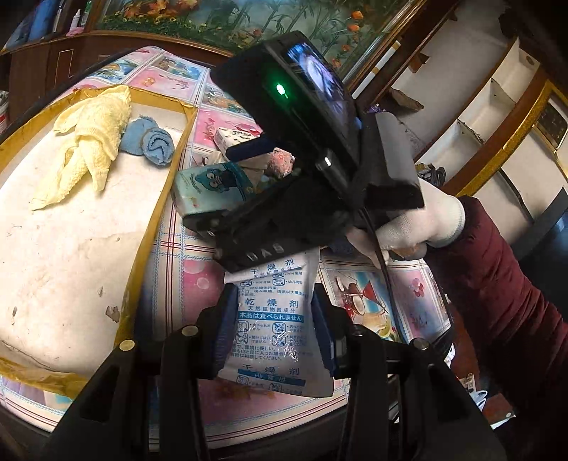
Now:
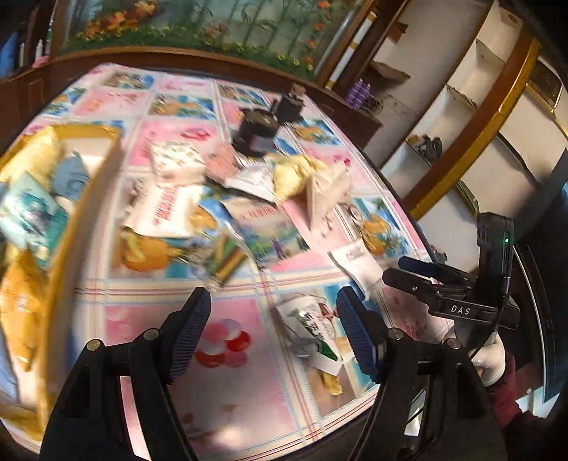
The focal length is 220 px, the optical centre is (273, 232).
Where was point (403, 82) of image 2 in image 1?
[416, 111]
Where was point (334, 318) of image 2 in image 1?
[363, 297]
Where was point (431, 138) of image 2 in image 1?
[436, 168]
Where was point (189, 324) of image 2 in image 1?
on the gripper
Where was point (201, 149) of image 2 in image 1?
hidden
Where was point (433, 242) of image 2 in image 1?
hidden
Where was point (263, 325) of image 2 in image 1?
hidden
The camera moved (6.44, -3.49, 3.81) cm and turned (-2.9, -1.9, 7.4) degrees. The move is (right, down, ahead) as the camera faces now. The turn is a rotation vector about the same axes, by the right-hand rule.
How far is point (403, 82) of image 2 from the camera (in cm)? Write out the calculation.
Same point in image 1: (416, 111)
Lens distortion: too large to triangulate
Depth by eye ~ 121.5 cm
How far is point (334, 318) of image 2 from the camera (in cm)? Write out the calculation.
Same point in image 1: (363, 297)
Lens distortion: too large to triangulate
Depth by eye ~ 20.2 cm
